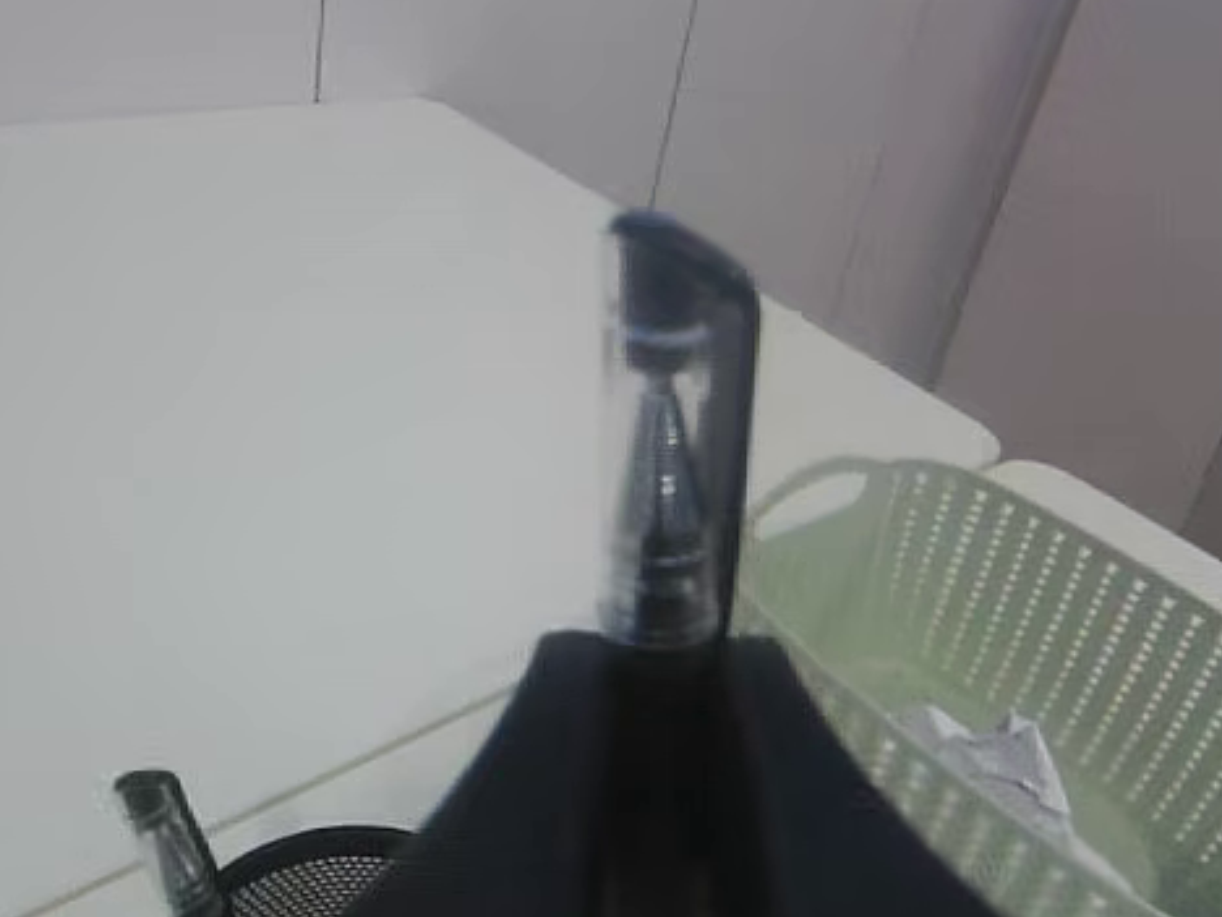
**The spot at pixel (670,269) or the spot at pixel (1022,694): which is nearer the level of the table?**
spot at pixel (1022,694)

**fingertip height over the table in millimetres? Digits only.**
256

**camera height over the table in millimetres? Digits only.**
342

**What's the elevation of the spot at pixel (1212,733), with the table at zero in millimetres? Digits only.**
49

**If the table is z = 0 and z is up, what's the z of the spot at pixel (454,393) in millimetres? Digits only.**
0

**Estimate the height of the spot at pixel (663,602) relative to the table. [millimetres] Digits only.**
275

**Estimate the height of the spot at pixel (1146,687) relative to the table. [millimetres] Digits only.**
49

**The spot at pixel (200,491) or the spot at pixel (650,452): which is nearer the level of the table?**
spot at pixel (200,491)

